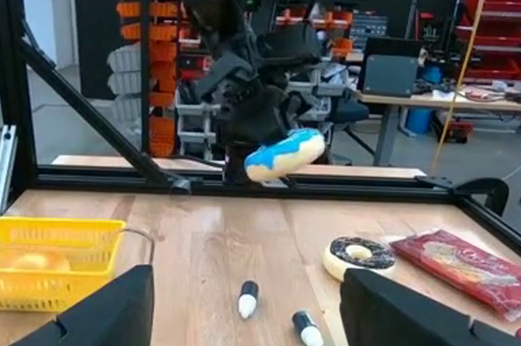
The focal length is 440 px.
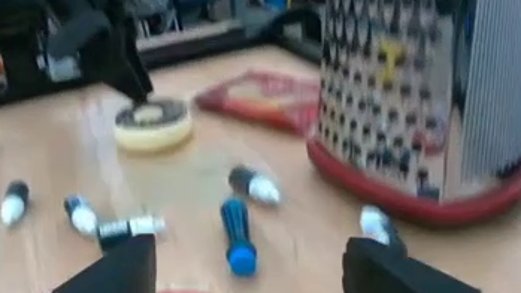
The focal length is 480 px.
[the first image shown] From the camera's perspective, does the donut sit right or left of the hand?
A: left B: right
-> B
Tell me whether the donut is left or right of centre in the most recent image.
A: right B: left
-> B
